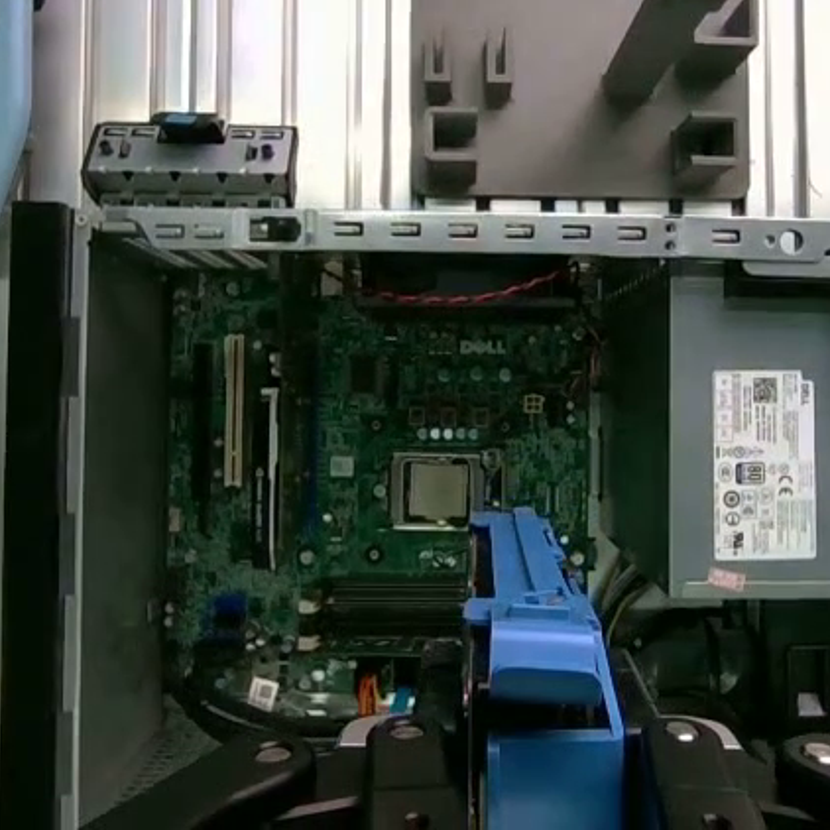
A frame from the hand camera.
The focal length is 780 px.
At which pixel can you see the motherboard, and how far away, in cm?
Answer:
427,457, 44.7 cm
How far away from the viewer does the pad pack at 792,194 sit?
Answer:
I don't see the pad pack anywhere in the frame.
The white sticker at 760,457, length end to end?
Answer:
Along its longest axis, the white sticker at 760,457 measures 7.7 cm.
